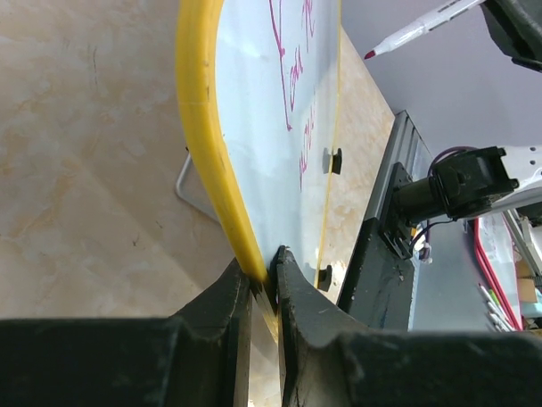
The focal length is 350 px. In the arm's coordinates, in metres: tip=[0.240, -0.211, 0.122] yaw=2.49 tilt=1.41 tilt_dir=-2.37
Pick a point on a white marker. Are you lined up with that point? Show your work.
White marker: pixel (422, 24)
Spot straight below the gripper: (148, 303)
Offset right in the image ≈ 0.055 m
Offset up in the image ≈ 0.135 m
Image right, in the arm's axes = (cos(yaw), sin(yaw)) = (cos(2.49), sin(2.49)) = (-0.795, 0.606)
Image up, in the arm's axes = (-sin(yaw), cos(yaw)) = (-0.606, -0.795)
Move = offset right × image right + offset up × image up = 0.055 × (-0.795, 0.606) + 0.135 × (-0.606, -0.795) = (-0.126, -0.074) m
Target = tip + move = (0.240, -0.211) + (-0.126, -0.074) = (0.114, -0.285) m
Distance to move = √((-0.126)² + (-0.074)²) = 0.146 m
Lined up (within 0.02 m)? 0.146 ≥ 0.02, so no
